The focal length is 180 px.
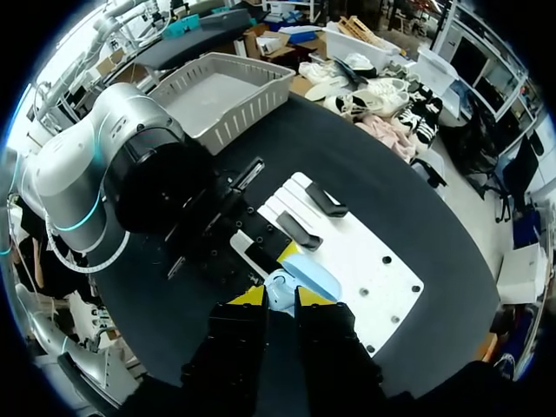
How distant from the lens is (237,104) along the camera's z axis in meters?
0.256

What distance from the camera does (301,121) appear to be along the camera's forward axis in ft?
1.108

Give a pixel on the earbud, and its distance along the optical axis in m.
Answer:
[278,287], 0.109 m

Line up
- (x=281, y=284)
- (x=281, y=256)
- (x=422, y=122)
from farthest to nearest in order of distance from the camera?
(x=422, y=122), (x=281, y=256), (x=281, y=284)

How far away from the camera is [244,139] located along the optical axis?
33.1cm

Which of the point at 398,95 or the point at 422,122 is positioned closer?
the point at 422,122

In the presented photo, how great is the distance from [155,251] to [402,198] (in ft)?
1.518

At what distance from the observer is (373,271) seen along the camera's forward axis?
243 mm

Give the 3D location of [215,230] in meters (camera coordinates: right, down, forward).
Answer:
(-0.052, 0.010, 0.138)

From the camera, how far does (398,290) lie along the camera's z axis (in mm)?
231

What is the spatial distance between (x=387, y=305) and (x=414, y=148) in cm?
56.2

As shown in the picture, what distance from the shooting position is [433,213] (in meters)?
0.268

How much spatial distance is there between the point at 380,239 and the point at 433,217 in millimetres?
142

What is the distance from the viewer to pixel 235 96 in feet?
1.236

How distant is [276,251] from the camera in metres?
0.134

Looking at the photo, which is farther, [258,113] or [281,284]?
[258,113]

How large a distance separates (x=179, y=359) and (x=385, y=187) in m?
0.488

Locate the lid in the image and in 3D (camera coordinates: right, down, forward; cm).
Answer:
(314, 278), at (2.1, 3.9, 11.2)

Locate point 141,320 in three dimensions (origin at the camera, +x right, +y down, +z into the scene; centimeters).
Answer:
(-27.7, 20.1, 23.8)
